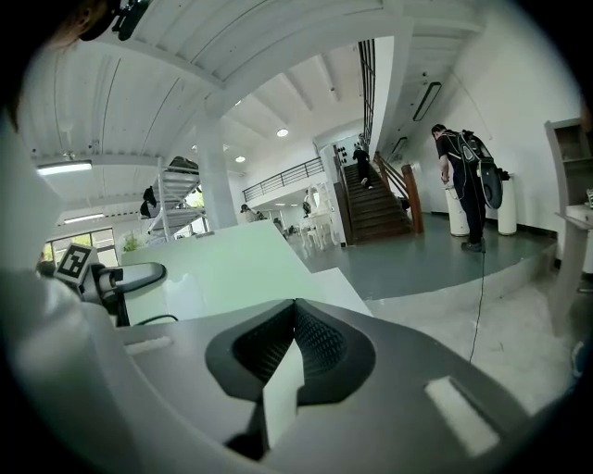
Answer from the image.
- Is the board at x=213, y=268 set back farther from the camera than the spot at pixel x=260, y=130? Reply YES or NO.
- NO
- Tell me how far it is between the board at x=213, y=268 and the spot at pixel x=260, y=130. Answer in a sentence.
- It's about 8.55m.
- Quick one: the spot at pixel x=207, y=243 or the spot at pixel x=298, y=150, which is farther out from the camera? Answer in a sentence.
- The farther one is the spot at pixel x=298, y=150.
- Is the spot at pixel x=227, y=252 more than 0.2m from where the picture was taken? Reply YES or NO.
- YES
